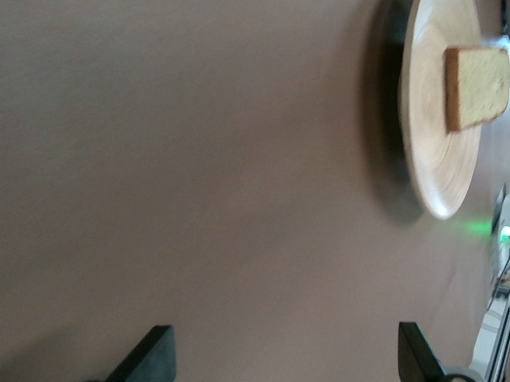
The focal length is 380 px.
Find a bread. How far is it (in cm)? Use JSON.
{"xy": [477, 69], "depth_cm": 49.8}
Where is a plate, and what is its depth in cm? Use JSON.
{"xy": [442, 157], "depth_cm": 49.8}
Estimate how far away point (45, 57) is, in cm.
15.2
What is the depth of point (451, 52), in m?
0.461
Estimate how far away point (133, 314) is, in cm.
19.1
